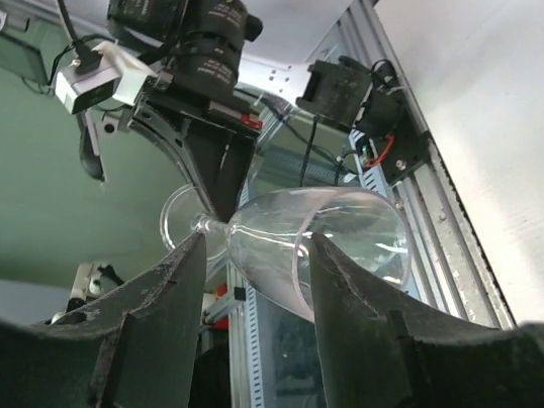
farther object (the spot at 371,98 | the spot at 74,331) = spot at 371,98
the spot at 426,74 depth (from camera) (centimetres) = 55
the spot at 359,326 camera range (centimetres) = 7
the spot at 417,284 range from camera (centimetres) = 48
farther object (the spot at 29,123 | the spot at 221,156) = spot at 29,123
